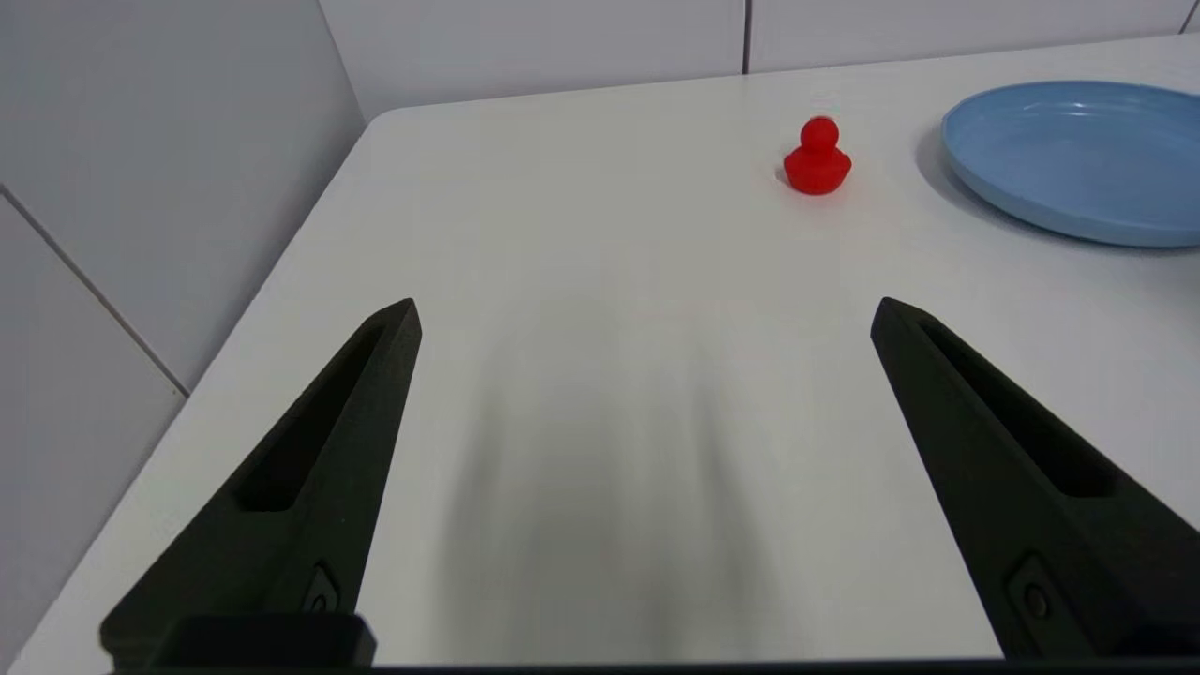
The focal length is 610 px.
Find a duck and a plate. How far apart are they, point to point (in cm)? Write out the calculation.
Duck: pixel (817, 157), depth ≈ 41.2 cm
Plate: pixel (1078, 160), depth ≈ 41.6 cm
Difference across the image ≈ 18.3 cm
Depth difference = 41.6 - 41.2 = 0.4 cm
Total distance = √(difference across the image² + depth difference²) = √(18.3² + 0.4²) = 18.3 cm
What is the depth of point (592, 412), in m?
0.305
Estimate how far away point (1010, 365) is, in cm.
29.8
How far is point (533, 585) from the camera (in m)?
0.244
